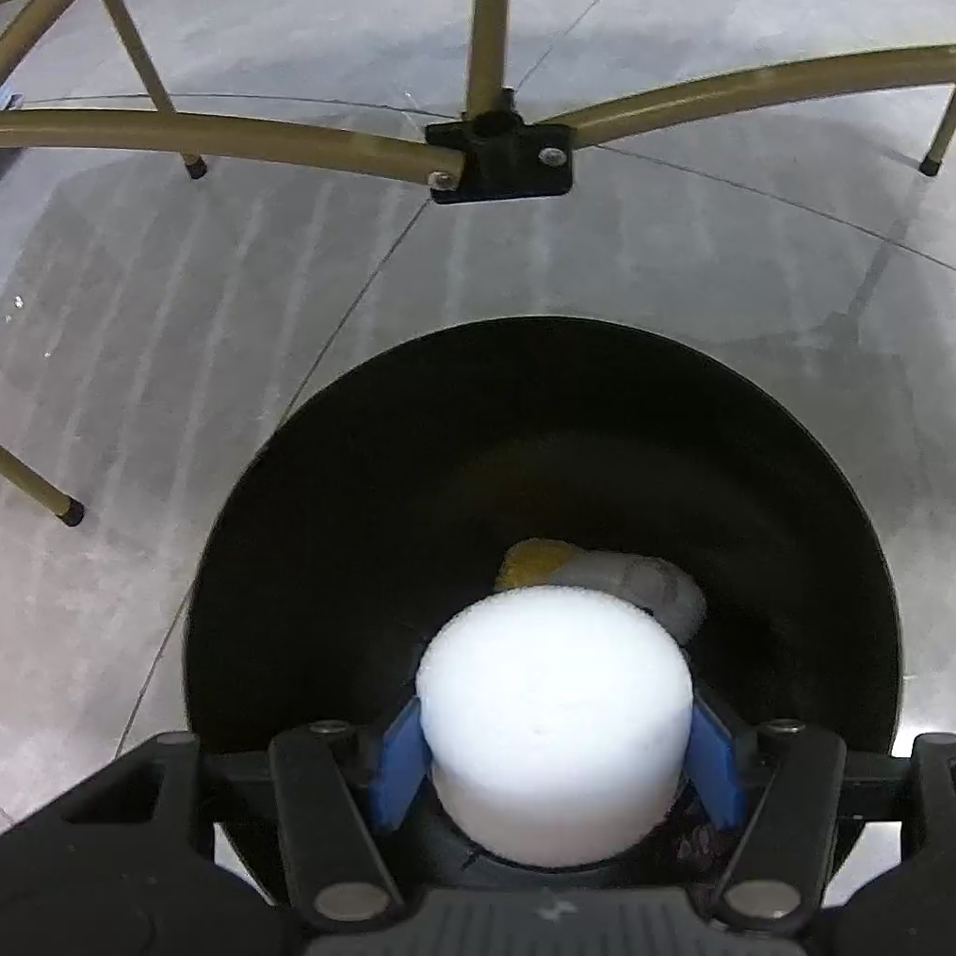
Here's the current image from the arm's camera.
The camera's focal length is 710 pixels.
* **estimated width of the white foam cylinder at 556,714:** 47 mm
* **the round black bin at 377,496 depth (from camera):** 285 mm
* **the white foam cylinder at 556,714 distance from lens:** 112 mm
